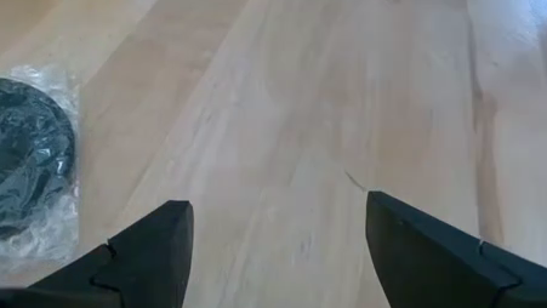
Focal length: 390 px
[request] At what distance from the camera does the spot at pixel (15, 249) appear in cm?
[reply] ~13.3 centimetres
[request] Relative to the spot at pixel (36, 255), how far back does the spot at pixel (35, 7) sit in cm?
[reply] ~7.0 centimetres
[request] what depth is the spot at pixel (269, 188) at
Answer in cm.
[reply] ~16.9 centimetres
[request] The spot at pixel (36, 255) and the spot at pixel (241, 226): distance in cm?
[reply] ~7.5 centimetres
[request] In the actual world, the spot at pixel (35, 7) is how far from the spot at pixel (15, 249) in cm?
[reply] ~14.1 centimetres
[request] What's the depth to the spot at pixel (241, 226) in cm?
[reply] ~15.6 centimetres
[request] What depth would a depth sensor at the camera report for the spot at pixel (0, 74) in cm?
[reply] ~17.4 centimetres
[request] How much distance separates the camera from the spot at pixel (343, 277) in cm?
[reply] ~15.3 centimetres
